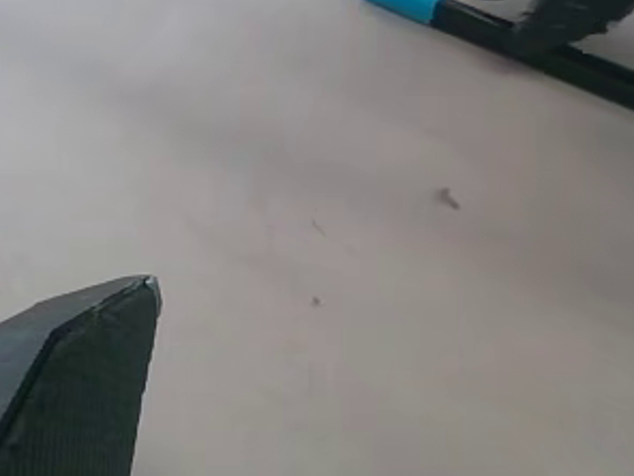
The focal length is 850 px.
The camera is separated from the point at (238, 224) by 22.8 cm.
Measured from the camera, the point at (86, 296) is 9.2 cm away.
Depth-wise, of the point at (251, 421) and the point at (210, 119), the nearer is the point at (251, 421).
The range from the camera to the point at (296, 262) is 21.8 cm.
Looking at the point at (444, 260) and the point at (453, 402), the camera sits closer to the point at (453, 402).
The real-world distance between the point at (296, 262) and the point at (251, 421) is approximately 4.7 cm.
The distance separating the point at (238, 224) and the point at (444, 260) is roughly 5.5 cm.
